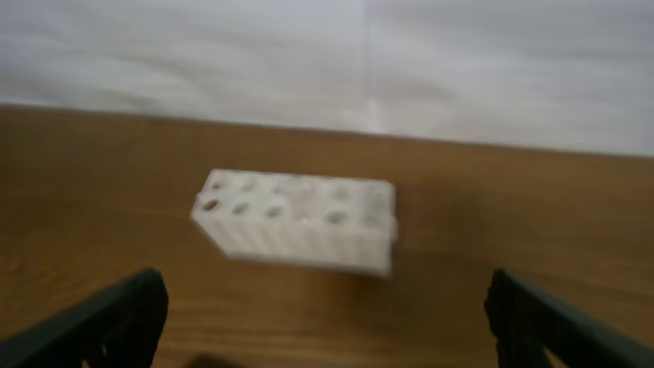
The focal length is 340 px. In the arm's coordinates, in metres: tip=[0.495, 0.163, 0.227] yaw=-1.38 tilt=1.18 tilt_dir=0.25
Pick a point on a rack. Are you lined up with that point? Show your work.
Rack: pixel (296, 225)
Where the gripper would land if lowered vertically: below the image
Error right in the image ≈ -0.047 m
Error up in the image ≈ 0.119 m
Image right, in the arm's axes = (cos(yaw), sin(yaw)) = (cos(-1.38), sin(-1.38)) = (0.190, -0.982)
Image up, in the arm's axes = (-sin(yaw), cos(yaw)) = (0.982, 0.190)
Move = error right · image right + error up · image up = -0.047 · (0.190, -0.982) + 0.119 · (0.982, 0.190) = (0.108, 0.069) m
Goal = tip + move = (0.495, 0.163) + (0.108, 0.069) = (0.603, 0.232) m
Distance to move = √(0.108² + 0.069²) = 0.128 m
Lined up (within 0.02 m)? 0.128 ≥ 0.02, so no
